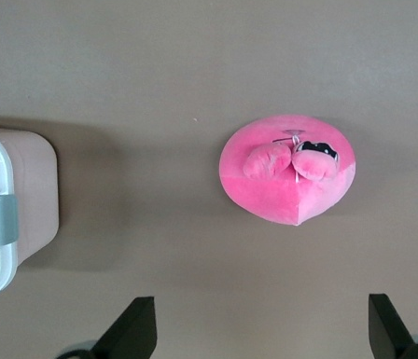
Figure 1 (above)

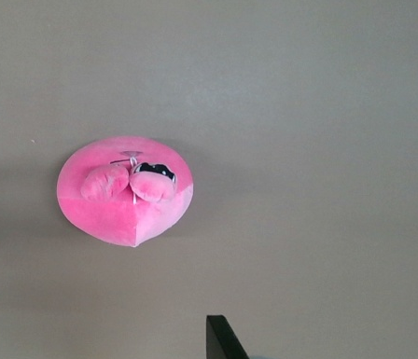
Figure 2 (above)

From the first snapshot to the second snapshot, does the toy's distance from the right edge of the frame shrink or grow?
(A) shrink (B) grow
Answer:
(B)
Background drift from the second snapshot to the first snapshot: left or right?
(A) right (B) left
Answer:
(A)
